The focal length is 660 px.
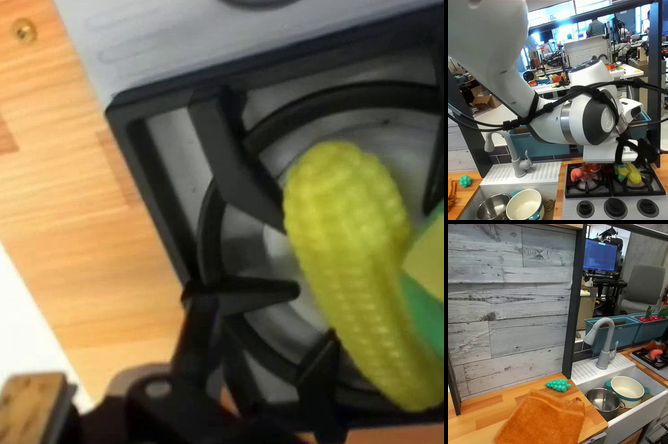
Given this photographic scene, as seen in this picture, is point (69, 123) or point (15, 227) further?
point (15, 227)

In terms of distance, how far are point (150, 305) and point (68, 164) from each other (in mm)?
67

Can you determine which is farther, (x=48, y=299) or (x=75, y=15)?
(x=48, y=299)

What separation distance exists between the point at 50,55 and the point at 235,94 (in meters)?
0.07

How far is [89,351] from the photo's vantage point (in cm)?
30.1

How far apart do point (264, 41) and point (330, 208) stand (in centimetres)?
5.2

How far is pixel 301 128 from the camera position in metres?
0.19

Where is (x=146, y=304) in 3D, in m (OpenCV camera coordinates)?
(-0.031, 0.034, 0.274)

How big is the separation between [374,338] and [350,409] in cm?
5.8

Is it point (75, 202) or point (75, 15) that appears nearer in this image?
point (75, 15)

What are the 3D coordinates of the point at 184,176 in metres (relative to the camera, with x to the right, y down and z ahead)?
(-0.012, -0.015, 0.218)

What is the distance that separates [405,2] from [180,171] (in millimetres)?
87

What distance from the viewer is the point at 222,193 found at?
0.19m

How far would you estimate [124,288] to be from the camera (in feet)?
0.89

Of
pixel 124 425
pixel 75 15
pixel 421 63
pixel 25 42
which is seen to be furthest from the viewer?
pixel 25 42

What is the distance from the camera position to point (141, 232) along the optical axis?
254mm

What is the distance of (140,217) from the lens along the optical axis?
250 millimetres

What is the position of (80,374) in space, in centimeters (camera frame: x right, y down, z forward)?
(-6.5, 7.1, 31.3)

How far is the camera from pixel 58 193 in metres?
0.26

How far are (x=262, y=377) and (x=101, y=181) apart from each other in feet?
0.31

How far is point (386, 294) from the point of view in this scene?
0.18 meters

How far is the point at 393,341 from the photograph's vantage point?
0.603ft

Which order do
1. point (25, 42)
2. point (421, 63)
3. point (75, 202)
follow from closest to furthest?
point (421, 63)
point (25, 42)
point (75, 202)
